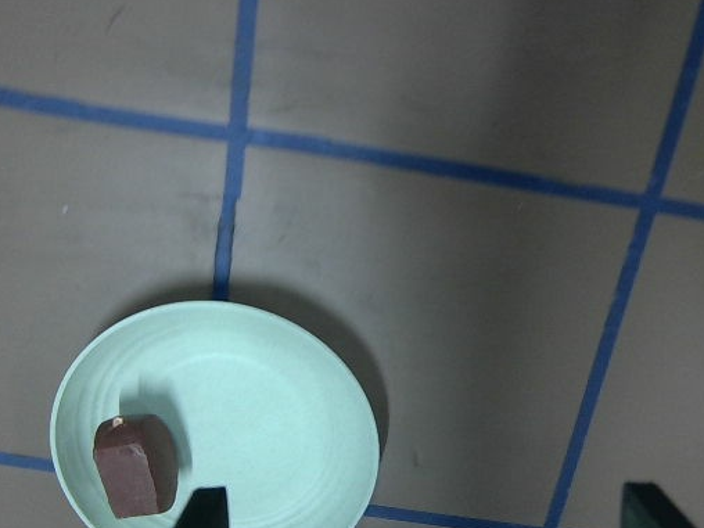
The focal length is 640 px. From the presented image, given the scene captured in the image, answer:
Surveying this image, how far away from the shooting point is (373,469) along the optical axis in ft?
1.285

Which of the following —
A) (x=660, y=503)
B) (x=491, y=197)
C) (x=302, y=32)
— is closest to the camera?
(x=660, y=503)

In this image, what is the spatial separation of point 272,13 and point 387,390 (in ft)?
0.759

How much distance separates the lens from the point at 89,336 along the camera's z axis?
398 mm

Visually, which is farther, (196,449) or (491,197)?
(196,449)

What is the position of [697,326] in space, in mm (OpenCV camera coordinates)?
(214, 39, 389)

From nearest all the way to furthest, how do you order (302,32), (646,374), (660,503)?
(660,503), (302,32), (646,374)

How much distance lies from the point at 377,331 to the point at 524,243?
0.103 meters

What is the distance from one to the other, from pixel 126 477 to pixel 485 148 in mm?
279

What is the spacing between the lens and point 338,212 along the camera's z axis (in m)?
0.372

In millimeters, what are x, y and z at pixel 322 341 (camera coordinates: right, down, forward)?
(-18, 48, 396)

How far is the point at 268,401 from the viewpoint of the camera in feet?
1.327

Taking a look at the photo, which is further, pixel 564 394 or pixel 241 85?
pixel 564 394

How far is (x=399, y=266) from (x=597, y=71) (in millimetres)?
154

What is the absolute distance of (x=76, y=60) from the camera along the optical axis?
35.0 cm

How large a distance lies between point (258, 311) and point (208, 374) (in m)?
0.066

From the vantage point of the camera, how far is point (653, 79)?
34.6cm

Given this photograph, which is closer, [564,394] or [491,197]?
[491,197]

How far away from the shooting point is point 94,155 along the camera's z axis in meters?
0.365

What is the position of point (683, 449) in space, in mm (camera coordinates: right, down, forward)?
(219, 123, 415)

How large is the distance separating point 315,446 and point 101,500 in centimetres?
14.1

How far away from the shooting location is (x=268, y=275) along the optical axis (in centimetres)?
38.4

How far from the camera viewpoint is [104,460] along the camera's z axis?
372 millimetres
